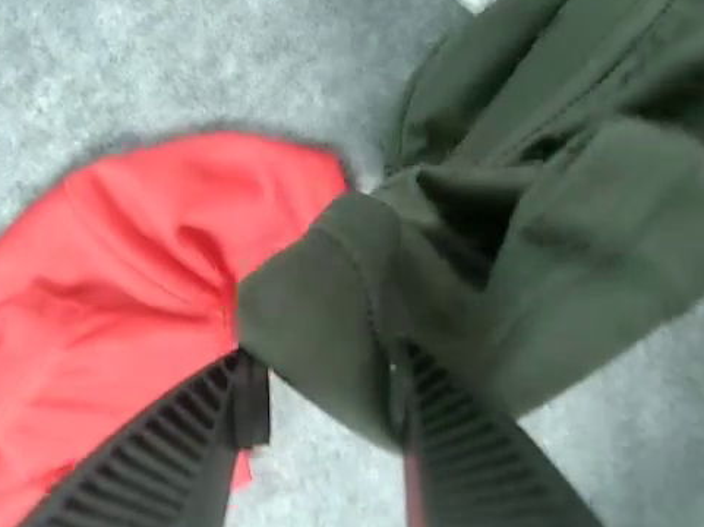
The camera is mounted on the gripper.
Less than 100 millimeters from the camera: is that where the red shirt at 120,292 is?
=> No
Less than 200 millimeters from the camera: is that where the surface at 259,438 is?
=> Yes
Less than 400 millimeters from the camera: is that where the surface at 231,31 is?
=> Yes
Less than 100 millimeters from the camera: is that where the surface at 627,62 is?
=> No
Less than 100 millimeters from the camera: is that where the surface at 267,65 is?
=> No
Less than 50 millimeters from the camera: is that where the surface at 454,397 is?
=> No
